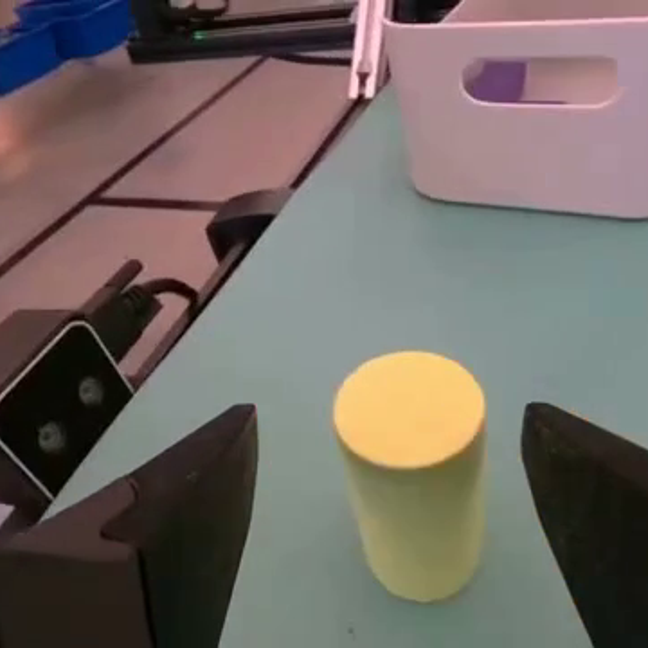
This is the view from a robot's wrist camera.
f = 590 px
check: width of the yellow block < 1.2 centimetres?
no
